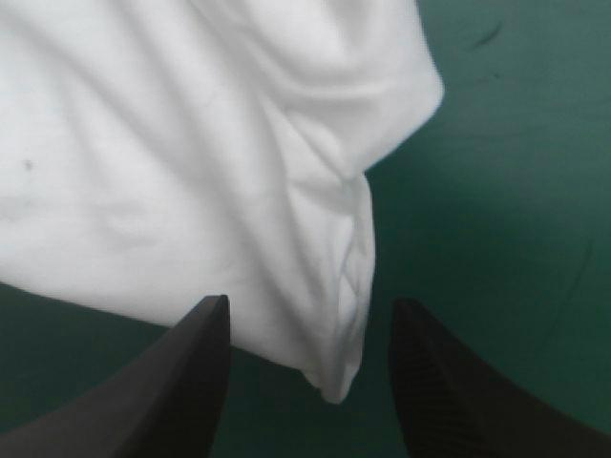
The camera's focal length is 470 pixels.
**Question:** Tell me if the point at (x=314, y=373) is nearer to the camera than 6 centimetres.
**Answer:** No

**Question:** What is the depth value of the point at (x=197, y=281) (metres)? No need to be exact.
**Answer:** 0.14 metres

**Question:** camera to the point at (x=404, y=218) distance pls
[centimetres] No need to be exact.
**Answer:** 13 centimetres

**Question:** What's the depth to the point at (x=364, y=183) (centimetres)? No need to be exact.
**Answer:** 13 centimetres

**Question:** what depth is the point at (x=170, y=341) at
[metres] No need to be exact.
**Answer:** 0.09 metres

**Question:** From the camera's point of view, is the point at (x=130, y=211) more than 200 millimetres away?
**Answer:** No

